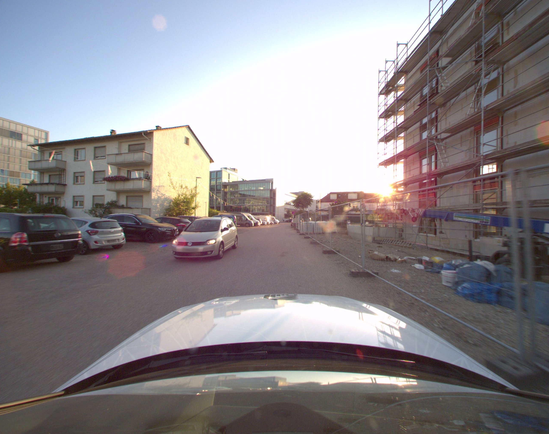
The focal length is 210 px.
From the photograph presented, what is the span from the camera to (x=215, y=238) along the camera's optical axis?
7.87 m

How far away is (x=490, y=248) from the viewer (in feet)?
19.4

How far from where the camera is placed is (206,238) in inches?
302

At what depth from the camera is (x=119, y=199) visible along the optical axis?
2299cm

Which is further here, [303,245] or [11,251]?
[303,245]

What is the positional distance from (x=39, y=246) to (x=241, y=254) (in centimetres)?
604

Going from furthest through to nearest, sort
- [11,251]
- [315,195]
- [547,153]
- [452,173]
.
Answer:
[315,195] > [452,173] > [547,153] > [11,251]

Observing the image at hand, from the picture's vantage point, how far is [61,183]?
24.7m

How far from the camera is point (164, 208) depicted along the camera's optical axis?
2276cm

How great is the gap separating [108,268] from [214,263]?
3123mm

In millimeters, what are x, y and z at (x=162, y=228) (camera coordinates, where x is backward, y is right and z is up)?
(-11798, -6285, -630)

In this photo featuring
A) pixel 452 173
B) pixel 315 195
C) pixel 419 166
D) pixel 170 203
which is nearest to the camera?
pixel 452 173

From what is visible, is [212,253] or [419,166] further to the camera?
[419,166]

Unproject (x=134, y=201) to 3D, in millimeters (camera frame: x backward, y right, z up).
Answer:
(-22419, -14965, 1568)

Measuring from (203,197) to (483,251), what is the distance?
28.7m

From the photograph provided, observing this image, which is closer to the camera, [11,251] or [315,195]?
[11,251]

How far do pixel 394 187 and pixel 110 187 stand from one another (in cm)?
2702

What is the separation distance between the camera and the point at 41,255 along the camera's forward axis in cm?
611

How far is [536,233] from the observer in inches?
207

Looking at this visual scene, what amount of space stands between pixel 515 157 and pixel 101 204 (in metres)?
31.5

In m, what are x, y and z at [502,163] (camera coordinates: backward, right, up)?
(-8.70, 9.80, 2.27)

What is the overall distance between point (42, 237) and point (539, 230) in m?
13.3

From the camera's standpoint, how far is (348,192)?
53424mm
